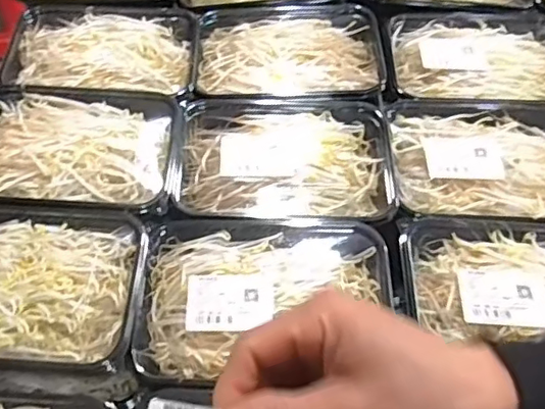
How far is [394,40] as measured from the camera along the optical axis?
61.5 cm

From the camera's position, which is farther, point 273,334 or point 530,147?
point 530,147

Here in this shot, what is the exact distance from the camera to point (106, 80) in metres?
0.539

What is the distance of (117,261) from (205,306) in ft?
0.255

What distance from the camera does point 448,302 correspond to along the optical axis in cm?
44.3

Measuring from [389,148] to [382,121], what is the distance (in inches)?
0.99

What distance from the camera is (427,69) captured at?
22.75 inches

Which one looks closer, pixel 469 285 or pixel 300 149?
pixel 469 285

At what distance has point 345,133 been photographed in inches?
20.48

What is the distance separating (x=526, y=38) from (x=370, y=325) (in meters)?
0.474

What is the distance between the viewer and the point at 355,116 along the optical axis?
52.9cm

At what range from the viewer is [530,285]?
0.447 meters

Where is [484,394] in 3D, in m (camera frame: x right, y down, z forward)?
(0.085, 0.077, 0.253)

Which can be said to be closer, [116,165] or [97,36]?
[116,165]

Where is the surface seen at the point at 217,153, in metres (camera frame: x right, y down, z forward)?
(-0.047, -0.044, 0.499)

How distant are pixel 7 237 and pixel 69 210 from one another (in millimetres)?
50

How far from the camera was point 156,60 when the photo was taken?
1.822ft

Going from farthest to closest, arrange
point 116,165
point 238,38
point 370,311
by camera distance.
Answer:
point 238,38
point 116,165
point 370,311

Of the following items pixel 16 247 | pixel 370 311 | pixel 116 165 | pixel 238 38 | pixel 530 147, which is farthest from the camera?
pixel 238 38

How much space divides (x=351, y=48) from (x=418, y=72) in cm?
7.0

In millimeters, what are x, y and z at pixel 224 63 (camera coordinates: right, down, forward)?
(-48, -139, 570)

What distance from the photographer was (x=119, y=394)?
44.9 centimetres

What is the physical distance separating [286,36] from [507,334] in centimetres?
33.4
